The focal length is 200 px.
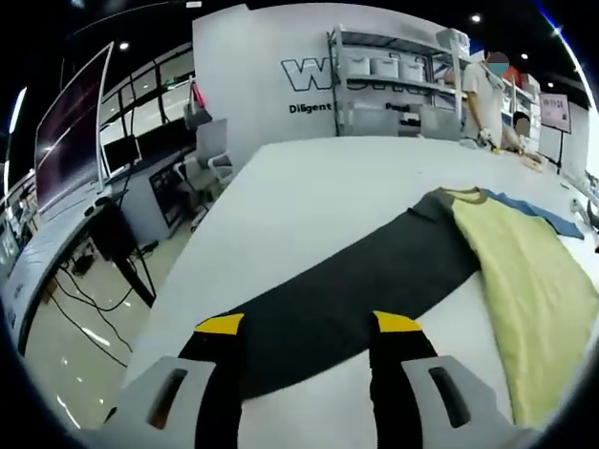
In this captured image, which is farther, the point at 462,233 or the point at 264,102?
the point at 264,102

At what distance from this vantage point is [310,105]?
2251 mm

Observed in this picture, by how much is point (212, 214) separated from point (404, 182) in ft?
1.314

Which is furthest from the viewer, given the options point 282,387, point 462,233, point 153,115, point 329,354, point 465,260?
point 153,115

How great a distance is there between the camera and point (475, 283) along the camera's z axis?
154 mm

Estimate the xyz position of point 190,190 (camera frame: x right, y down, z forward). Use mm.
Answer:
(-973, -302, 1607)

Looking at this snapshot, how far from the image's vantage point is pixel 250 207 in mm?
367

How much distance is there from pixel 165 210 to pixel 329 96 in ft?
7.540

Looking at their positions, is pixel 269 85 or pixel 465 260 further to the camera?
pixel 269 85

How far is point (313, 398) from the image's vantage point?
0.103 metres

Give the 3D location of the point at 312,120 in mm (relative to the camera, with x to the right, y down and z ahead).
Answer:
(161, -1324, 2350)

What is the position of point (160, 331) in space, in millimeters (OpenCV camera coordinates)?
(-150, 113, 156)

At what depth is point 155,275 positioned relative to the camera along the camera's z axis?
4.356 feet

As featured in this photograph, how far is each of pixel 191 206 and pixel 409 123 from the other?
8.921 ft

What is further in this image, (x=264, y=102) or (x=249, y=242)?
(x=264, y=102)

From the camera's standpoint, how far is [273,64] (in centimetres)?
191.9

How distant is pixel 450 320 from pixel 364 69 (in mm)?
2266

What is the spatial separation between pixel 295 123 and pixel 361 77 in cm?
105.2

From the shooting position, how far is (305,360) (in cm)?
13.2

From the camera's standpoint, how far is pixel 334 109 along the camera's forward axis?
227.5 cm

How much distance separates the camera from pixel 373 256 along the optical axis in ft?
0.723

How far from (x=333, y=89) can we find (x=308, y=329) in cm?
267.5

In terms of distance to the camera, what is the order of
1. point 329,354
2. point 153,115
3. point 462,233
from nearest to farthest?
point 329,354, point 462,233, point 153,115
